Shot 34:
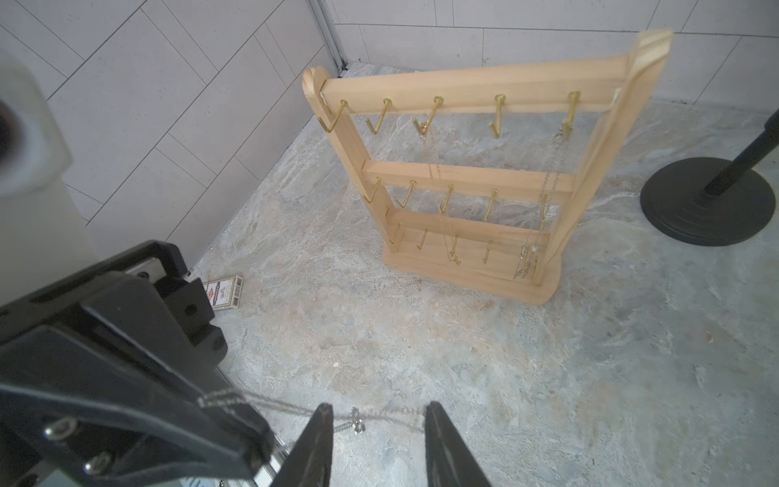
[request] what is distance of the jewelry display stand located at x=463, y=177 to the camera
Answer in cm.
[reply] roughly 26.0 centimeters
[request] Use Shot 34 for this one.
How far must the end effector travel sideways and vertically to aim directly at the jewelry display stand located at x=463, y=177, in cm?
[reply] right: 8.0 centimeters and up: 3.6 centimeters
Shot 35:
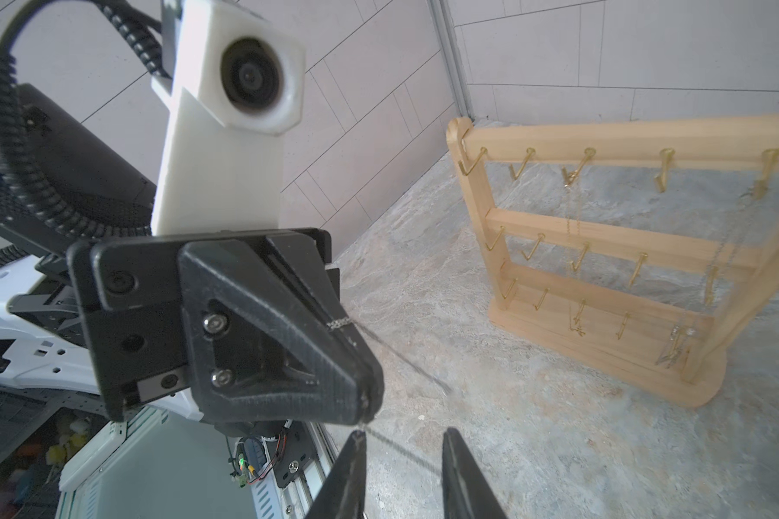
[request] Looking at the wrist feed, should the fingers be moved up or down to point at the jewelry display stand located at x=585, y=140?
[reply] up
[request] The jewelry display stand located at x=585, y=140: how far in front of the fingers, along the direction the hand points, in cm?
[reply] roughly 15.0 centimeters
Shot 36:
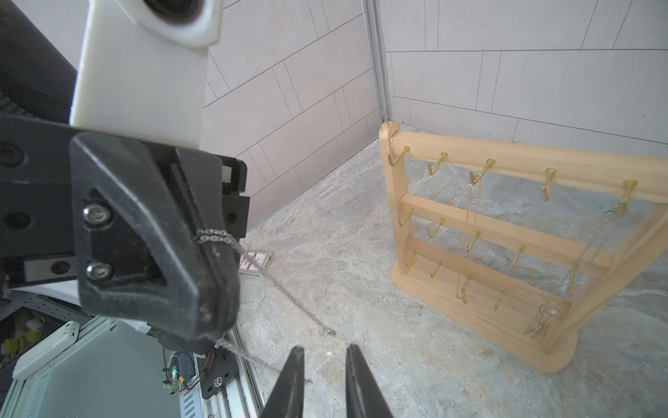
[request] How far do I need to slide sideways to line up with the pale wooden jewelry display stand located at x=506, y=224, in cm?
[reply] right: 19.8 centimeters
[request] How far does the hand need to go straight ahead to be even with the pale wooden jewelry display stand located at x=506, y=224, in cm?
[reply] roughly 16.6 centimeters
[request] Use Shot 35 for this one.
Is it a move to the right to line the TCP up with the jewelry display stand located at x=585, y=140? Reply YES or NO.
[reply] YES
